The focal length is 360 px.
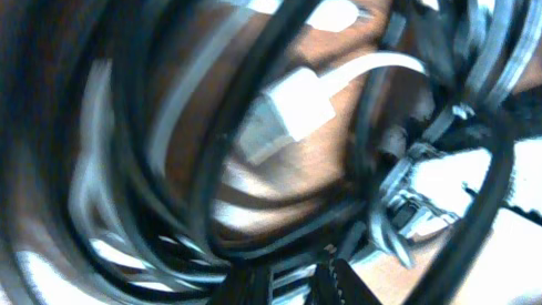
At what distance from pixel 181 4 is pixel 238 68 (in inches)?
0.78

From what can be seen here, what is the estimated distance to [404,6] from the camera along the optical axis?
105mm

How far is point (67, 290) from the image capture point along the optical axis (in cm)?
9.2

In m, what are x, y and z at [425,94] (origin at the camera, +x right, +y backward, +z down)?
(0.056, -0.129, -0.021)

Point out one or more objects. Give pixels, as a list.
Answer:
- white plastic cable (300, 105)

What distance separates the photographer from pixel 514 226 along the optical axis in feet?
0.335

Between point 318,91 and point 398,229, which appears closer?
point 318,91

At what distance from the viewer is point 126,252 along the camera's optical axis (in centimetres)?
9.5

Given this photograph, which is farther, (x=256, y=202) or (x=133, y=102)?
(x=256, y=202)

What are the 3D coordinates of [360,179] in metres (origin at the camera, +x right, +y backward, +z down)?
(0.032, -0.128, 0.009)

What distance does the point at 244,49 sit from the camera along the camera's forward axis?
8.6cm

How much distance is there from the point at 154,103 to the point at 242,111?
0.022 meters

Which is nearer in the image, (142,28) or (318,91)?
(142,28)

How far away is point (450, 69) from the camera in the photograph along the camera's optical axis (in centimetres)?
12.4

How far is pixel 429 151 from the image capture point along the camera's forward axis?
10.7cm

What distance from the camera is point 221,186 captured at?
0.335 feet

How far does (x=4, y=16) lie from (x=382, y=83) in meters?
0.098

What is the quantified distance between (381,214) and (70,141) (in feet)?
0.318
